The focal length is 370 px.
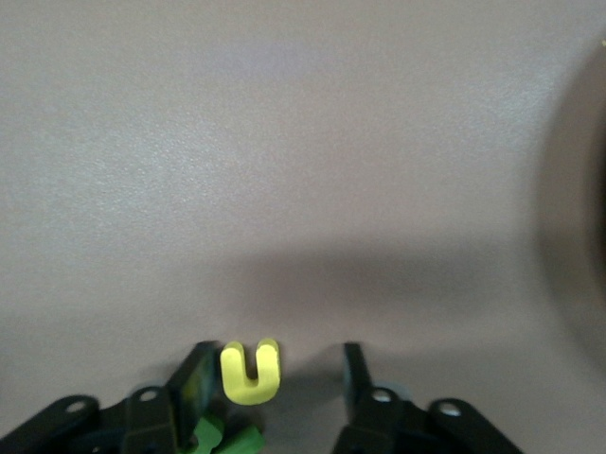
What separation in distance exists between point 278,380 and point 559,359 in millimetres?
122

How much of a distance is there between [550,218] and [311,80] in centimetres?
11.8

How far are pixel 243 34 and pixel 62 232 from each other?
113 mm

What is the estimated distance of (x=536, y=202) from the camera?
0.156 meters

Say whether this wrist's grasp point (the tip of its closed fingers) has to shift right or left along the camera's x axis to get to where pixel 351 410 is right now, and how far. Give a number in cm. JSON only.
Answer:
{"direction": "right", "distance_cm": 2.7}

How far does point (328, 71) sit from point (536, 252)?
11.8 cm

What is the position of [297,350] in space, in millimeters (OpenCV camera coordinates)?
(-3, 52, 155)

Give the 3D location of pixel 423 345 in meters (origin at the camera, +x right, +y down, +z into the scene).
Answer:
(0.051, 0.050, 0.157)

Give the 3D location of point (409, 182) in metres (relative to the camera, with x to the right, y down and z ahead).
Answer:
(0.044, -0.020, 0.156)

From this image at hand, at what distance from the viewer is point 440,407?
0.346 feet

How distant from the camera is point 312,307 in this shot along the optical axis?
6.11 inches

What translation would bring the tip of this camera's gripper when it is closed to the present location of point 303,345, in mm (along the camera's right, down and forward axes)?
(10, -10, -9)

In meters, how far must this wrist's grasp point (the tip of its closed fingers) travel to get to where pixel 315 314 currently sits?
0.029

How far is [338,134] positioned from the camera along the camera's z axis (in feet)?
0.507

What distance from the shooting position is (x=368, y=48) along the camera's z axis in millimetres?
154

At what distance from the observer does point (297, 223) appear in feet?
0.507

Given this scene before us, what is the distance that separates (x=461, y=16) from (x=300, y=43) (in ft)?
0.230

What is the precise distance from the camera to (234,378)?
14.6 cm

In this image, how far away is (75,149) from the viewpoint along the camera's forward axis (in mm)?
152

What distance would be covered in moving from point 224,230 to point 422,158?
8.9 cm

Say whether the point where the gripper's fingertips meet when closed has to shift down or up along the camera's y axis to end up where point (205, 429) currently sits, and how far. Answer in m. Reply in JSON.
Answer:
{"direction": "down", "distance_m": 0.021}

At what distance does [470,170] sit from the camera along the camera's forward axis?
6.14 inches
